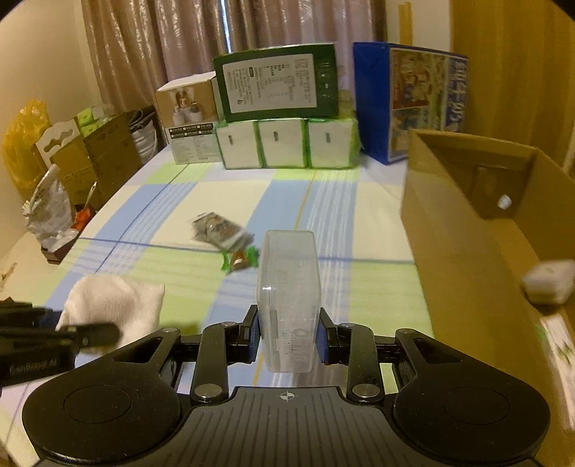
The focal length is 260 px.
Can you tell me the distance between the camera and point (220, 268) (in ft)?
1.066

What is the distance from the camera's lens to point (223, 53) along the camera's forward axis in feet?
3.708

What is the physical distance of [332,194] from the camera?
0.412 metres

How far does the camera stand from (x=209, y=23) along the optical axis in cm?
102.7

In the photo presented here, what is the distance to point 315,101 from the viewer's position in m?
0.392

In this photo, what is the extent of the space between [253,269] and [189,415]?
0.273m

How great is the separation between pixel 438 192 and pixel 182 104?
1.592 ft

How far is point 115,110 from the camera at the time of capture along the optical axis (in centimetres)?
145.5

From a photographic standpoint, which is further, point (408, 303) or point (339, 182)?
point (339, 182)

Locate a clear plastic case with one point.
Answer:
[289, 287]

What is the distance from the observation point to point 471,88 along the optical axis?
0.465m

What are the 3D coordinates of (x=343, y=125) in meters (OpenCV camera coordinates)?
(0.094, -0.204, 0.407)

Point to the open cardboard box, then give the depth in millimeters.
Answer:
(478, 230), 142 millimeters

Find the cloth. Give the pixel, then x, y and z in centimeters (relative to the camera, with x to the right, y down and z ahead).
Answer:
[115,301], at (-14.0, 4.4, 18.6)

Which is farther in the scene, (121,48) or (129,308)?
(121,48)

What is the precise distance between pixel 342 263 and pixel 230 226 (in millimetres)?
150

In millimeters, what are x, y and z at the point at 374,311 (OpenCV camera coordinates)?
(89, 63, 258)

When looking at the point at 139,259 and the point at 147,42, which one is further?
the point at 147,42

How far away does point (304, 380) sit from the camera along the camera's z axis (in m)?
0.213

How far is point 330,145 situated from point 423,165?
22.8 cm
